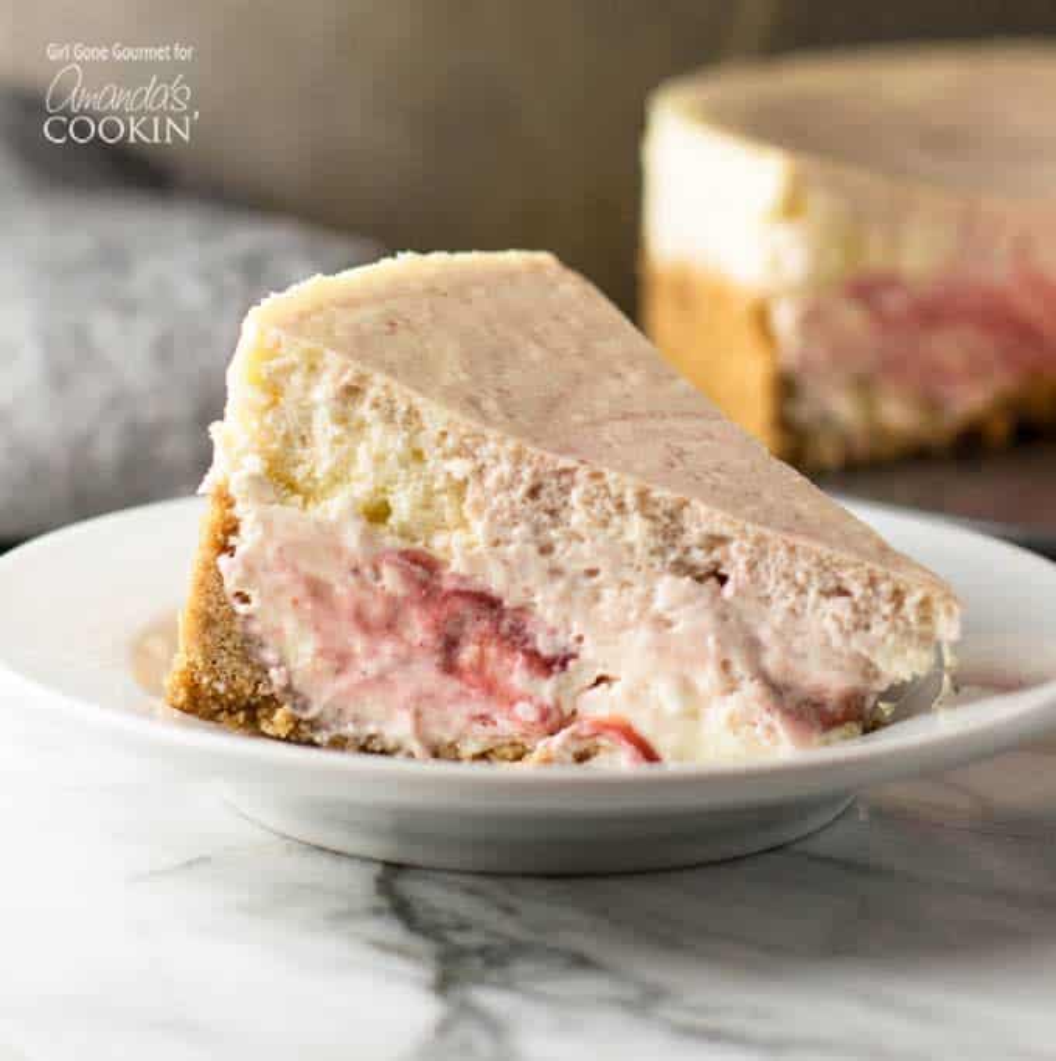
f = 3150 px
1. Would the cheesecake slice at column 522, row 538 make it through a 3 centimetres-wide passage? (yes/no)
no
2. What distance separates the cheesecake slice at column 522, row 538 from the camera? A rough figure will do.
0.44 metres
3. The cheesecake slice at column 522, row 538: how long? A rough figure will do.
0.10 metres
